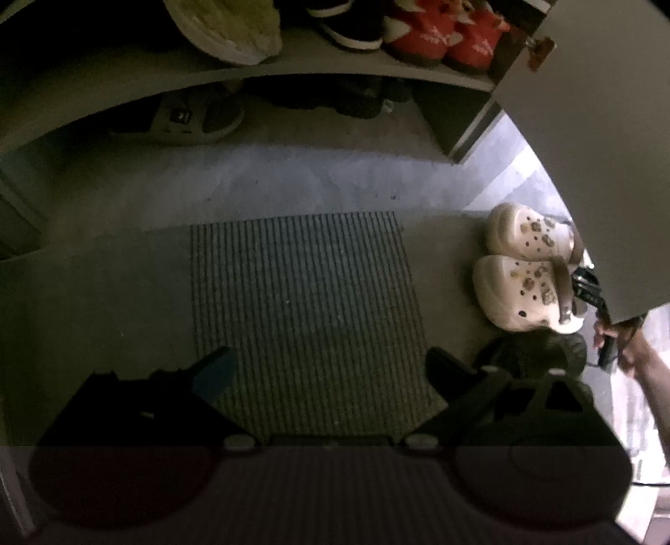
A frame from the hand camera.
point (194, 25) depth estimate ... 0.192m.
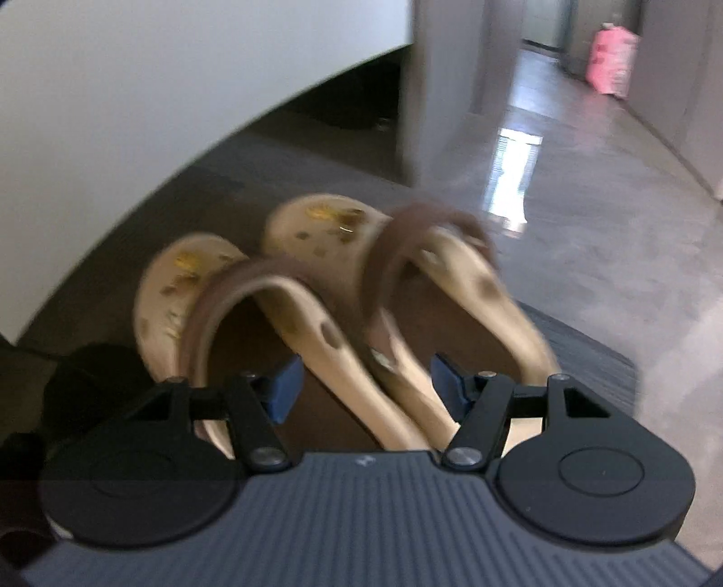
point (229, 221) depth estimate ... 0.315m.
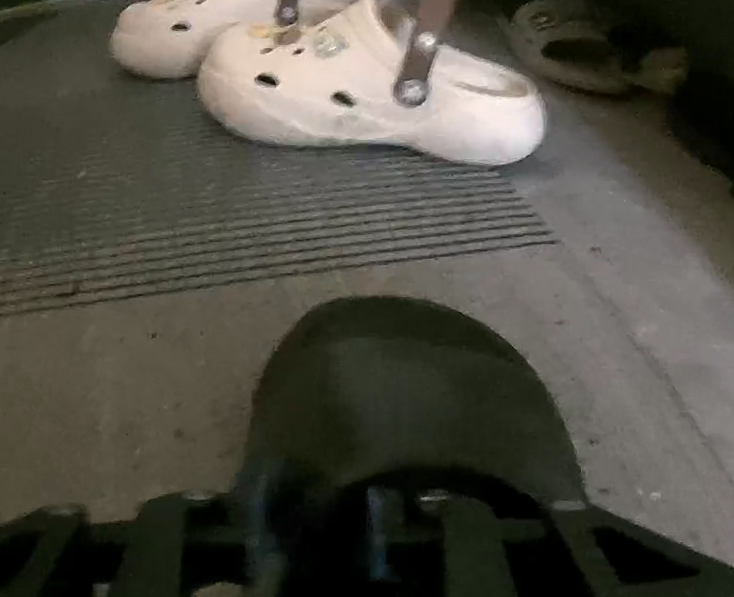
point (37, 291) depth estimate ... 0.295m.
